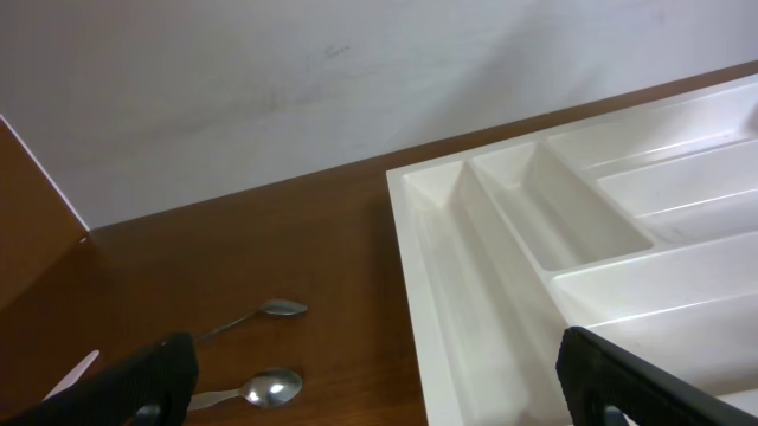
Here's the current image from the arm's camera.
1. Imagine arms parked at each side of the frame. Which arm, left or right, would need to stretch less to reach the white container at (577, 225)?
right
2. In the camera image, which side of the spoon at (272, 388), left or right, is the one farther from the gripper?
left
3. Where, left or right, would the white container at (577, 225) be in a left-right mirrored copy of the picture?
left
